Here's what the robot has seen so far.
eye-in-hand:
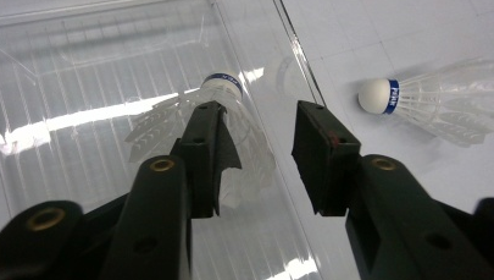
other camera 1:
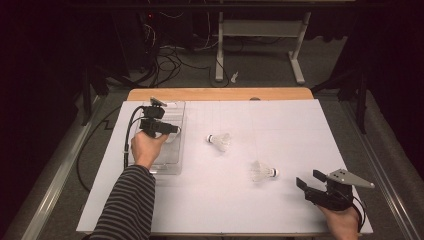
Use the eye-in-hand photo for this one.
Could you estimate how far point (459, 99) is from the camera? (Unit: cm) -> 17.0cm
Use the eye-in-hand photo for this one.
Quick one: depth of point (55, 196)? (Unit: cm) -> 14.7cm
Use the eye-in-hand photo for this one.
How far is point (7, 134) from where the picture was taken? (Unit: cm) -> 14.9cm
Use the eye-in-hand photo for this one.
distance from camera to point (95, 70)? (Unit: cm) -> 16.7cm
